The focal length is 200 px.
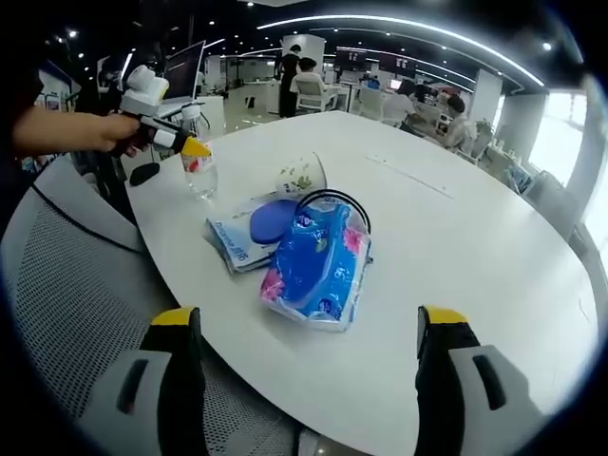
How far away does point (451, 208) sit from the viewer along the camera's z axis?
15.99 inches

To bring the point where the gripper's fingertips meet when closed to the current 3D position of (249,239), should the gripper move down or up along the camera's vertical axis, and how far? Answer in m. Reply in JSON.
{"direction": "up", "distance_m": 0.033}

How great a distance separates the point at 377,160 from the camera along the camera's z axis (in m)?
0.553

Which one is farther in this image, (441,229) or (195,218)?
(441,229)

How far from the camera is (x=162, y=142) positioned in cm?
21.9

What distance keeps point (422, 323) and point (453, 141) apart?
2.330 m

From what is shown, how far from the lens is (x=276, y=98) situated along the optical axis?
11.616ft

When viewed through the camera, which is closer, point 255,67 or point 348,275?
point 348,275

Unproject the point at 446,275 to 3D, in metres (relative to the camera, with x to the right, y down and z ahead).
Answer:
(0.225, 0.084, 0.260)

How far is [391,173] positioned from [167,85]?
0.544m

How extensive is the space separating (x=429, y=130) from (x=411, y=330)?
298.2 centimetres

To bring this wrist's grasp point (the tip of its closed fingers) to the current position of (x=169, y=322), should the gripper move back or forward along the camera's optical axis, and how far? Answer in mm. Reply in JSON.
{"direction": "back", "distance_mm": 52}

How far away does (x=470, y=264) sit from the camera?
27.6 cm

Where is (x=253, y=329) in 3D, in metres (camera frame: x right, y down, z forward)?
(-0.060, 0.115, 0.192)

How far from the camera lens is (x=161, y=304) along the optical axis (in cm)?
19.5

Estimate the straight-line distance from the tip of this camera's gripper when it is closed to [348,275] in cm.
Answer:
8.9

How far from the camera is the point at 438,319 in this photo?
0.081m

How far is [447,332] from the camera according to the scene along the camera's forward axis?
69 mm

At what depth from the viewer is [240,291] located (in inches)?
8.89

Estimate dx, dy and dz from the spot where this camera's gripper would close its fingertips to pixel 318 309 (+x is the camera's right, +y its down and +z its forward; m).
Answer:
(-0.001, 0.025, 0.051)

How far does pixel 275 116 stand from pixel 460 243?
4.066 meters

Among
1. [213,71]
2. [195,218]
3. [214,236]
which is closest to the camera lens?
[214,236]

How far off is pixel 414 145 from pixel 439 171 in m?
0.235

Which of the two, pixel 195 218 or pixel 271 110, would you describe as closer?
pixel 195 218

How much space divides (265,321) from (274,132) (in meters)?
0.640

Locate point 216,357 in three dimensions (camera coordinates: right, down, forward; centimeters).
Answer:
(-9.8, 14.3, 16.3)

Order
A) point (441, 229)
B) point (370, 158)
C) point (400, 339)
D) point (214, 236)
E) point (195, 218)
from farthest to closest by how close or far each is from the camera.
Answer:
point (370, 158)
point (441, 229)
point (195, 218)
point (214, 236)
point (400, 339)
